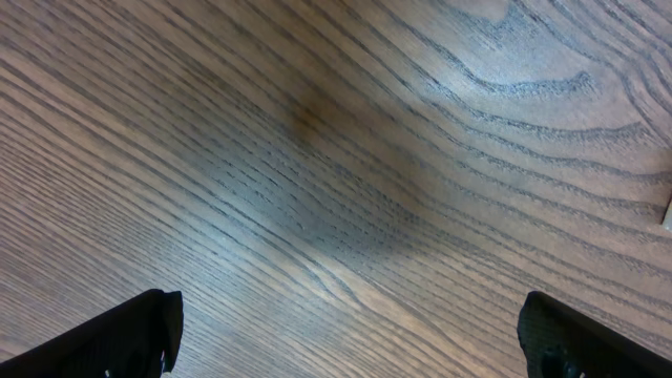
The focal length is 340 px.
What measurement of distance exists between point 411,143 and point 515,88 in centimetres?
4.2

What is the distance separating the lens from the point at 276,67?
129 mm

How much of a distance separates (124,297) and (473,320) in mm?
182

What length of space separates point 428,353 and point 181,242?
13.9cm

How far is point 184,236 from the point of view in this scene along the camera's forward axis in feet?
0.532

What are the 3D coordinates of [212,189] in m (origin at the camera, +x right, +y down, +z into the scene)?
(-0.055, 0.000, 0.151)

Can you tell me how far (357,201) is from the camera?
14.8cm

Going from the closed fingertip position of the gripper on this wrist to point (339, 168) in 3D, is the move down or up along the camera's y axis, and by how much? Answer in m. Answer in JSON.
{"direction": "up", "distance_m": 0.042}

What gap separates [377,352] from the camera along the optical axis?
0.182 meters

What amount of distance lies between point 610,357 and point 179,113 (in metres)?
0.152

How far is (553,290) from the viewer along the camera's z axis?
158 mm

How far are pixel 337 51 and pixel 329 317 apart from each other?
0.415 feet

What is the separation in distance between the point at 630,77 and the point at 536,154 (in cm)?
4.0

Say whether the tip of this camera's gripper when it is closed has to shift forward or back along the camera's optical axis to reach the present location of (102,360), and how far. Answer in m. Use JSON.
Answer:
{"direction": "back", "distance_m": 0.027}

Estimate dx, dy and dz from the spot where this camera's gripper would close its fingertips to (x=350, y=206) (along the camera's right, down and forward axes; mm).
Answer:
(7, -26, 54)

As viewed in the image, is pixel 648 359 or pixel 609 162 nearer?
pixel 648 359

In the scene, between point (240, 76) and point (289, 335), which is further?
point (289, 335)

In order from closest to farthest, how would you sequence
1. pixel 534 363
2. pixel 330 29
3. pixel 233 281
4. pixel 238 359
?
pixel 534 363, pixel 330 29, pixel 233 281, pixel 238 359

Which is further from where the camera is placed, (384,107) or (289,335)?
(289,335)

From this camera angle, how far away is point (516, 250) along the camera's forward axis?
0.152m

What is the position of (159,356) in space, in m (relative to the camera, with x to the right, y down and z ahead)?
(-0.047, 0.044, 0.088)

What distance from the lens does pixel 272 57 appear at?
0.419ft

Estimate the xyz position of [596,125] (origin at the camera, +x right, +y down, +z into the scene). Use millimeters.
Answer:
(99, -24, 128)

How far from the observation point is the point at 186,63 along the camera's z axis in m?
0.131

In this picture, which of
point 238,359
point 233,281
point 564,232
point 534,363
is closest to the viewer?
point 534,363

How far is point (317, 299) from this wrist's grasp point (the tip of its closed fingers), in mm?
79

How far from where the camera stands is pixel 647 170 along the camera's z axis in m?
0.133
